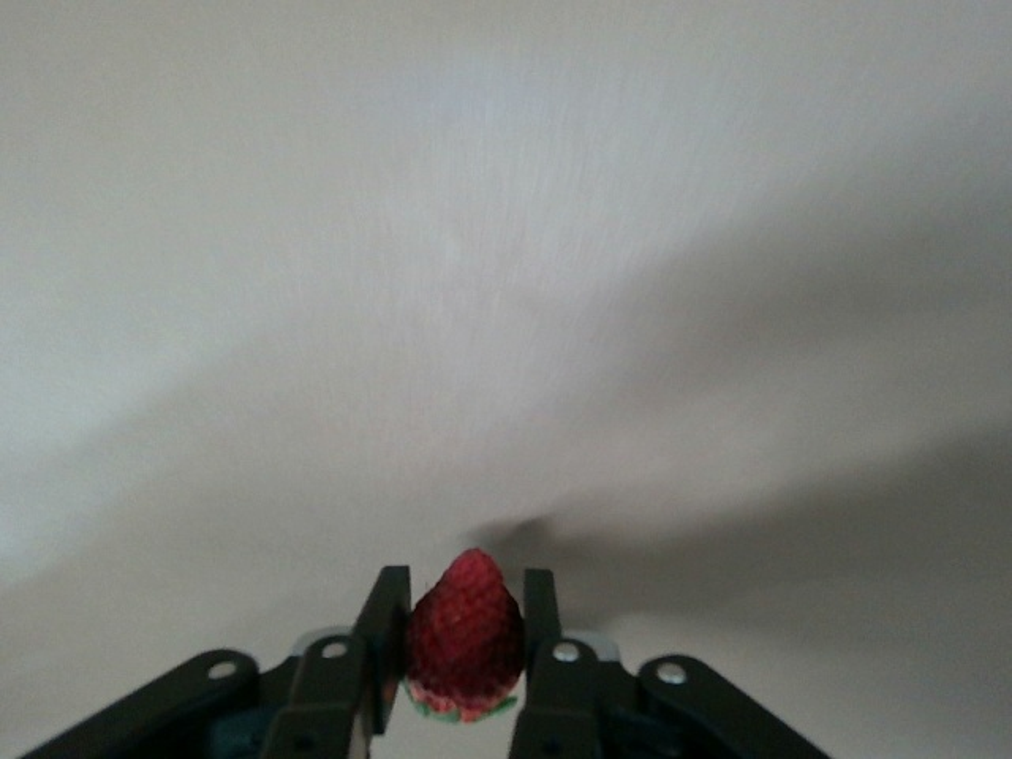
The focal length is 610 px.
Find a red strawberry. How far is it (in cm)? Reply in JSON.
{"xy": [465, 625], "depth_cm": 14.2}
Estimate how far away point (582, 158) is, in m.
0.149
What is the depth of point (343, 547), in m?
0.199
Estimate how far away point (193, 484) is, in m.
0.216
